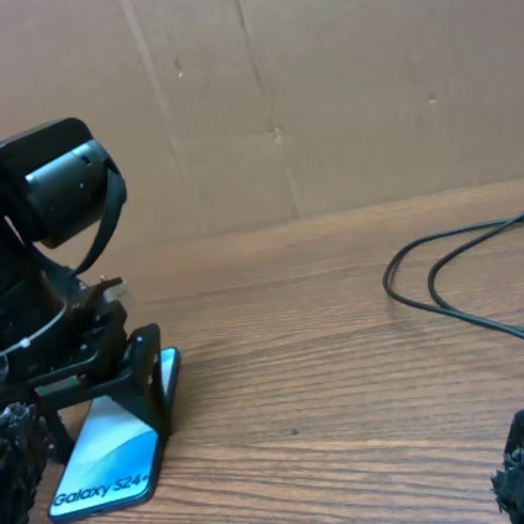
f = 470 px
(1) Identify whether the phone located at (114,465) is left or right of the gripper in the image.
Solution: left
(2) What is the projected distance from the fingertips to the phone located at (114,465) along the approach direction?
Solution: approx. 16.9cm
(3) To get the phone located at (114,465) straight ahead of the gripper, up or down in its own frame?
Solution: down
